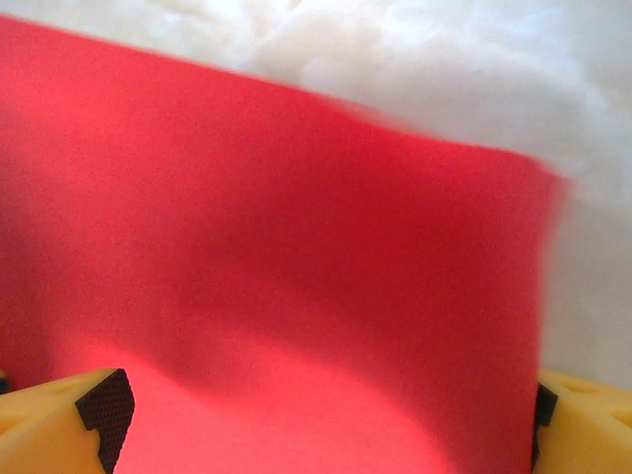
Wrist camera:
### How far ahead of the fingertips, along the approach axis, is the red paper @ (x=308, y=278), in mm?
~16 millimetres

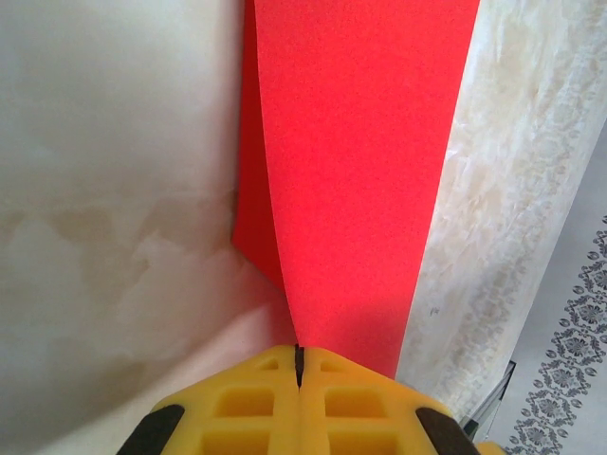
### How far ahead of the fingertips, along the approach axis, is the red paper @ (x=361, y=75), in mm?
~44 millimetres

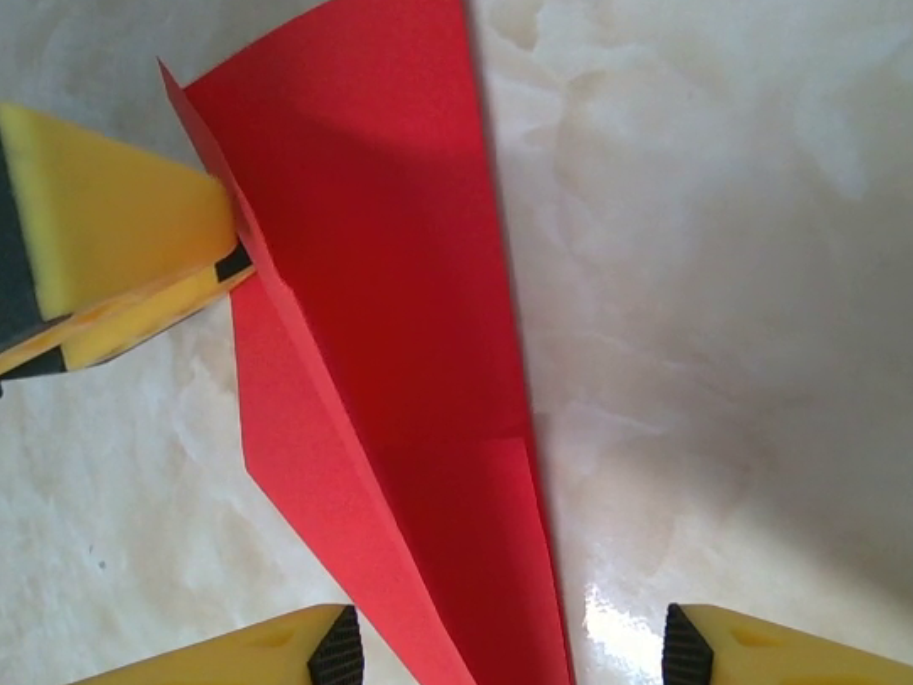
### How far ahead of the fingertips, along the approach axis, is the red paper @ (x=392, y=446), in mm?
~63 millimetres

